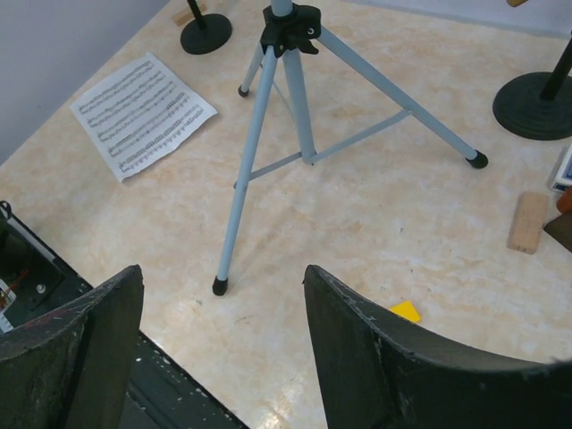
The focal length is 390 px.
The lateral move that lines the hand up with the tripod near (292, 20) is 59 mm to the right.
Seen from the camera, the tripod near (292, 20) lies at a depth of 354 mm.
